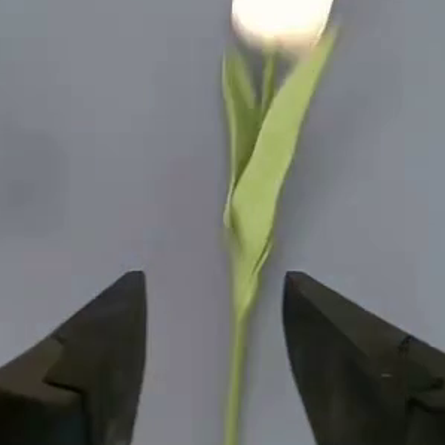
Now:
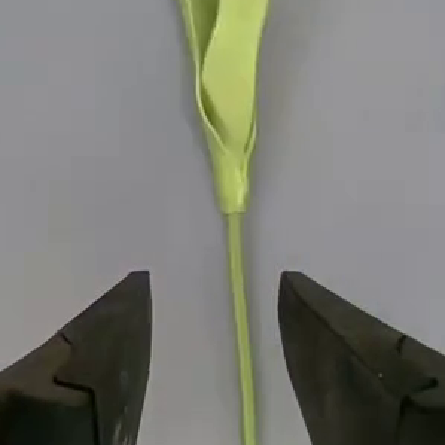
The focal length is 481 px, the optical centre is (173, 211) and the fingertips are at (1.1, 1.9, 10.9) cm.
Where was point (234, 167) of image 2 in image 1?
[245, 277]
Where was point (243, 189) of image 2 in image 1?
[251, 295]
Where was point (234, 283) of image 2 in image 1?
[233, 367]
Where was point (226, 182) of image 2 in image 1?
[238, 288]
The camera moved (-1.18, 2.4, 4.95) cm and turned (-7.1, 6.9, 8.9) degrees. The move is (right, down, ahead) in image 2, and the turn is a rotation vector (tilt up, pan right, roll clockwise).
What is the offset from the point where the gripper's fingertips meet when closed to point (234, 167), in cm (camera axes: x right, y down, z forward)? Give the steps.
In image 1: (245, 277)
Lens distortion: small
Without the rotation = (245, 277) rotated by (7.1, -6.9, -8.9) degrees = (191, 210)
Parallax in x = 191 − 234 = -43 px
Pixels from centre = 191 − 173 = 18 px
Depth = (focal length × move right − pixels from centre × move ahead) / parallax = (481 × (-1.18) − 18 × 4.95) / (-43) = (-567.58 − 89.1) / (-43) = -656.68 / (-43) = 15.3 cm
Right of the camera = (x − centre x) × depth / focal length = (234 − 173) × 15.3 / 481 = 1.9 cm
Down from the camera = (y − centre y) × depth / focal length = (167 − 211) × 15.3 / 481 = -1.4 cm
Offset = (right, down, depth) − fingertips = (1.9, -1.4, 15.3) − (1.1, 1.9, 10.9) = (0.8, -3.3, 4.4) cm
If I closed now, would that point be between the fingertips? no
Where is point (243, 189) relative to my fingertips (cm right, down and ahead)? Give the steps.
In image 1: (251, 295)
Lens distortion: small
Without the rotation = (251, 295) rotated by (7.1, -6.9, -8.9) degrees = (199, 226)
Parallax in x = 199 − 243 = -44 px
Pixels from centre = 199 − 173 = 26 px
Depth = (focal length × move right − pixels from centre × move ahead) / parallax = (481 × (-1.18) − 26 × 4.95) / (-44) = (-567.58 − 128.7) / (-44) = -696.28 / (-44) = 15.8 cm
Right of the camera = (x − centre x) × depth / focal length = (243 − 173) × 15.8 / 481 = 2.3 cm
Down from the camera = (y − centre y) × depth / focal length = (189 − 211) × 15.8 / 481 = -0.7 cm
Offset = (right, down, depth) − fingertips = (2.3, -0.7, 15.8) − (1.1, 1.9, 10.9) = (1.2, -2.6, 4.9) cm
If I closed now, would that point be between the fingertips? no
